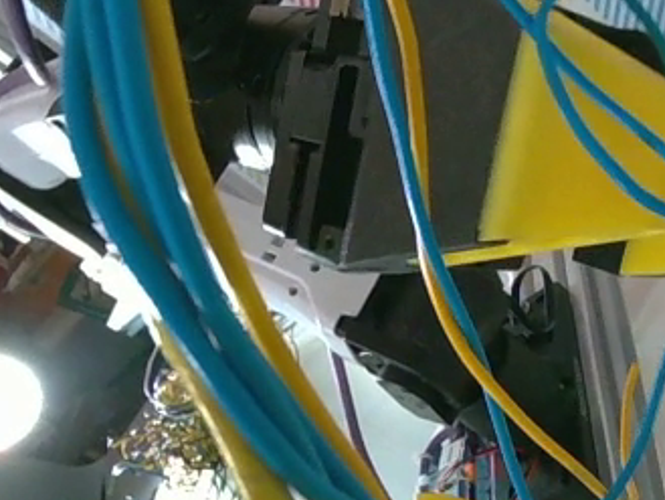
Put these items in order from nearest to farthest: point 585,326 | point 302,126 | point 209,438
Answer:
point 302,126 < point 585,326 < point 209,438

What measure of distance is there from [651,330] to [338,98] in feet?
1.227

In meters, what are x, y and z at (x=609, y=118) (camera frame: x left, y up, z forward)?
(-0.041, 0.019, 0.113)

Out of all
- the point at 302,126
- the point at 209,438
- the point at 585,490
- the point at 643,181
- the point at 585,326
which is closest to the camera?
the point at 643,181

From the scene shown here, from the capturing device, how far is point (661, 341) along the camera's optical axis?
0.459 meters

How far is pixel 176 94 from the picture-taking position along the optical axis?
0.208 ft

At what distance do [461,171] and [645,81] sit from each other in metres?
0.030

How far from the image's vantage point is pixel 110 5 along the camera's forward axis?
2.40 inches

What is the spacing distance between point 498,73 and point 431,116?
0.53 inches

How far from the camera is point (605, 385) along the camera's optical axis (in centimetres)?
47.5

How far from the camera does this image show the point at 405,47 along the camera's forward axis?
12.9cm

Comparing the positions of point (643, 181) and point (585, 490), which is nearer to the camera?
point (643, 181)

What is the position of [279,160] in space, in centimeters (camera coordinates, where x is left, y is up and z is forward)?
(1.1, 2.0, 17.7)

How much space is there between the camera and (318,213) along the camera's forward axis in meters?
0.163

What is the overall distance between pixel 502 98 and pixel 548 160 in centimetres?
1.2

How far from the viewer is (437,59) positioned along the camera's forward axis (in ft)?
0.418

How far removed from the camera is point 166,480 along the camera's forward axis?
86.7 cm

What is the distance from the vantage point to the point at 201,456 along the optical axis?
0.815 metres

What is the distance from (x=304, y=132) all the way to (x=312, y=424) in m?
0.107

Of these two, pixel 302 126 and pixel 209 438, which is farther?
pixel 209 438

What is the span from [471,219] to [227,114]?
13.8 centimetres

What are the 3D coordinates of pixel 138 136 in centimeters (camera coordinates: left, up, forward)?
(1.5, 0.9, 6.2)

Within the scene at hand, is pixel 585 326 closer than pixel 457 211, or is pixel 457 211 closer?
pixel 457 211
